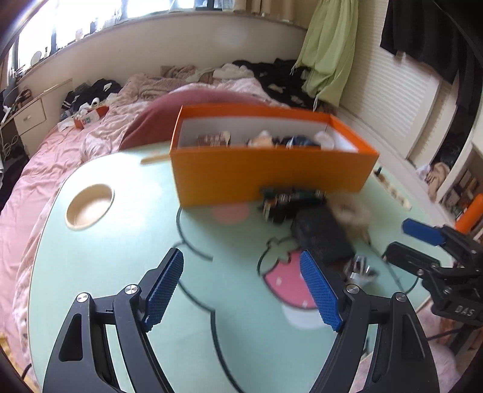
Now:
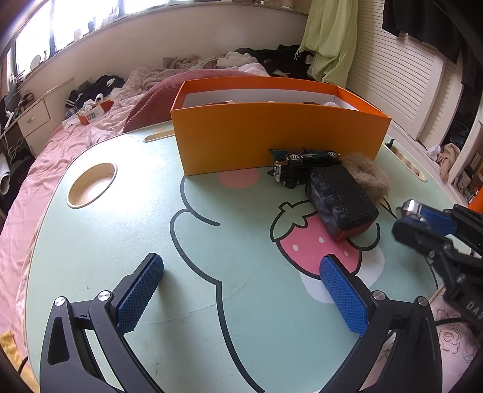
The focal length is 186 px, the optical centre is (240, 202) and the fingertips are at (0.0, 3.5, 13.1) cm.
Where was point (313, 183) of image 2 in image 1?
[299, 222]
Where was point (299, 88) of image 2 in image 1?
[292, 117]
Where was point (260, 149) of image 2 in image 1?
[251, 186]
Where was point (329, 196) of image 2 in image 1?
[311, 237]
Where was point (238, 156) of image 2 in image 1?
[230, 192]
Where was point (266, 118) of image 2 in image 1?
[257, 161]
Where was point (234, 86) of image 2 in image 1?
[229, 114]
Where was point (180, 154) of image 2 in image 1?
[177, 188]
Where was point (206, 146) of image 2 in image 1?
[201, 184]
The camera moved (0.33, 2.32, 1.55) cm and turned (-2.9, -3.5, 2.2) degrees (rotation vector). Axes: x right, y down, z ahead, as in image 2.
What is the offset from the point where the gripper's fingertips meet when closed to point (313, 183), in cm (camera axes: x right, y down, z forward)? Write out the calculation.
In image 1: (299, 222)
Lens distortion: too large to triangulate
Depth ≈ 13.4 cm
Right of the camera ≈ 5.6 cm
Down from the camera ≈ -1.5 cm
From the fingertips = (right, down, depth) - fingertips = (5.6, -1.5, 13.4) - (0.0, 3.5, 13.1) = (5.6, -5.0, 0.3) cm
Would the fingertips close on that exact spot? no
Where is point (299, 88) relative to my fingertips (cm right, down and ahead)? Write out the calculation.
In image 1: (292, 117)
Lens distortion: too large to triangulate
Depth ≈ 22.9 cm
Right of the camera ≈ 8.8 cm
Down from the camera ≈ -17.0 cm
From the fingertips = (right, down, depth) - fingertips = (8.8, -17.0, 22.9) - (0.0, 3.5, 13.1) = (8.8, -20.5, 9.8) cm
Would the fingertips close on that exact spot? no
